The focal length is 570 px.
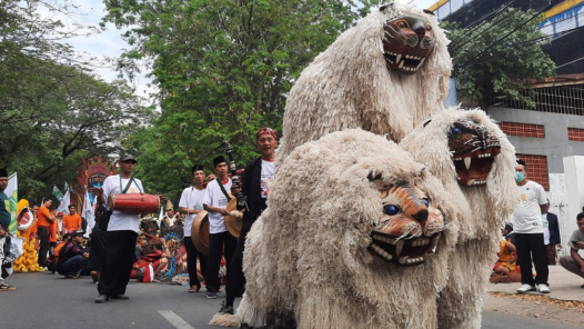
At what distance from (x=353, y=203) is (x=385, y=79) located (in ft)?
3.87

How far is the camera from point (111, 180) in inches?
277

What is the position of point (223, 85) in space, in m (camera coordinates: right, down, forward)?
(-1.99, -2.31, 16.41)

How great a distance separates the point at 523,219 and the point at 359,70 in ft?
15.3

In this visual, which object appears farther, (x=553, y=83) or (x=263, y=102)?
(x=553, y=83)

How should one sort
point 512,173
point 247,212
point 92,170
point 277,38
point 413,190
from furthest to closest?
point 277,38 → point 92,170 → point 247,212 → point 512,173 → point 413,190

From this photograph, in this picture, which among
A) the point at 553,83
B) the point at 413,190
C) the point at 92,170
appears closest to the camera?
the point at 413,190

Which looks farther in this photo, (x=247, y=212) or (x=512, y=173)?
(x=247, y=212)

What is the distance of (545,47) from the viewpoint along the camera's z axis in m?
22.9

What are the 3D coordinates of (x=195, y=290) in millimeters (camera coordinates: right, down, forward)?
(-1408, 1847, 8298)

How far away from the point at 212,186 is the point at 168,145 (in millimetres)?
10559

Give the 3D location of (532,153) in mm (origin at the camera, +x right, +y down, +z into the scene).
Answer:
(8503, -375, 20206)

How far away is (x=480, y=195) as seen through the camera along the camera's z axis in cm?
336

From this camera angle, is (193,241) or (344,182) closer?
(344,182)

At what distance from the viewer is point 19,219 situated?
1371 centimetres

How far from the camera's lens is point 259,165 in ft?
16.1

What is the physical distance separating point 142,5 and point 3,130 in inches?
437

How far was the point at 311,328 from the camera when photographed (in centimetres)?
291

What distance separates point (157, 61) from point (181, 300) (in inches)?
455

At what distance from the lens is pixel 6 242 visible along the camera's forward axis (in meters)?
9.52

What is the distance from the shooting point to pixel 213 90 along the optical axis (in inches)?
641

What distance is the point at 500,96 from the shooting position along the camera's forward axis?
20055 mm

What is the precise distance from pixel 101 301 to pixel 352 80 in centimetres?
464
